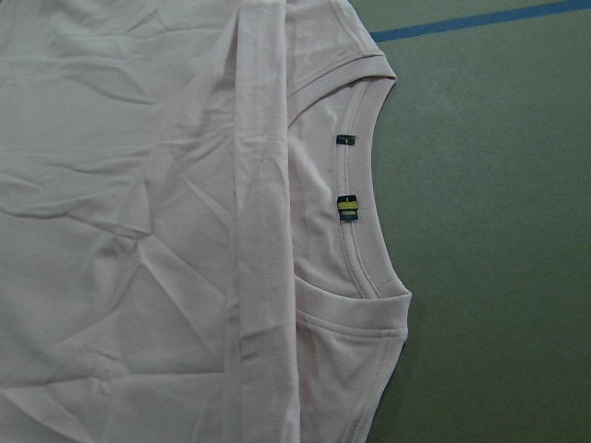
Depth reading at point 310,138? 29.1 centimeters.
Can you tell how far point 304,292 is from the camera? 24.7 centimeters.
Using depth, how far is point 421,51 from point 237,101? 13.6 centimeters.
